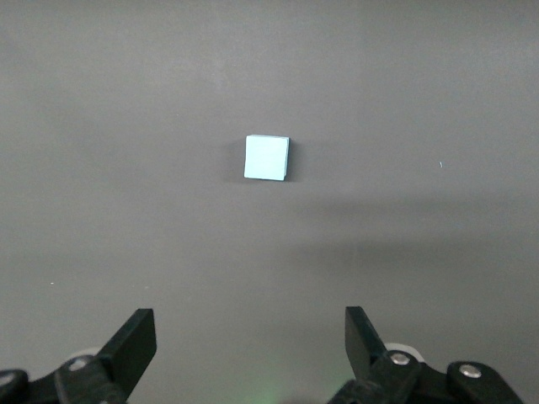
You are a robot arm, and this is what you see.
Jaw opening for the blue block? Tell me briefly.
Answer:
63 mm
